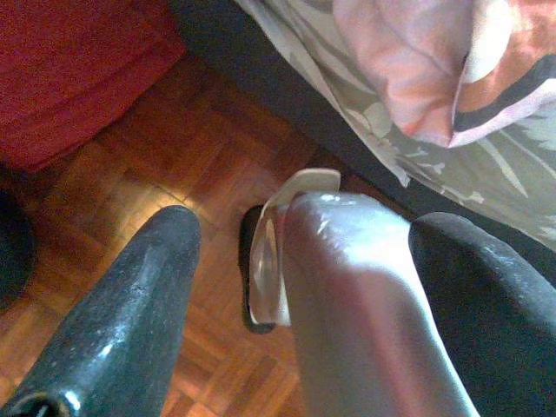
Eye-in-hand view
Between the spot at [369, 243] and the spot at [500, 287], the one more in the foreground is the spot at [500, 287].
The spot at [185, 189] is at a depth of 58.2 centimeters.
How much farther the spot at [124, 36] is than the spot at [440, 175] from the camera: 10.1 centimeters.
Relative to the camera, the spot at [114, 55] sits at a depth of 42.8 centimeters.
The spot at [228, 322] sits 59.0 centimeters from the camera.
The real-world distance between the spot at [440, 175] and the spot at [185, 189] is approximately 40.3 centimeters.
